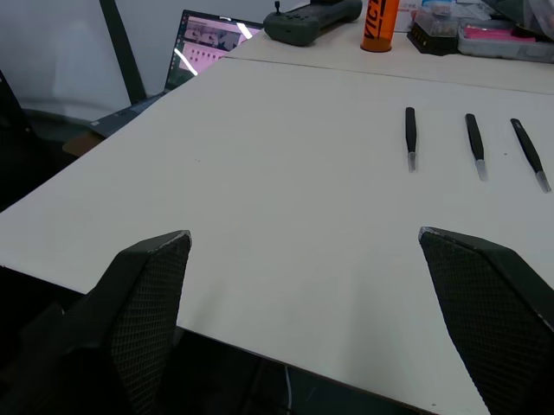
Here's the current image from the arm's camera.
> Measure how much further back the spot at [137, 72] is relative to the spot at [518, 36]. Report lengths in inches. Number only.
26.0
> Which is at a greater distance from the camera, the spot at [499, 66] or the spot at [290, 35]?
spot at [290, 35]
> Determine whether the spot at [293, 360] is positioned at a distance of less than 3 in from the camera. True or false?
False
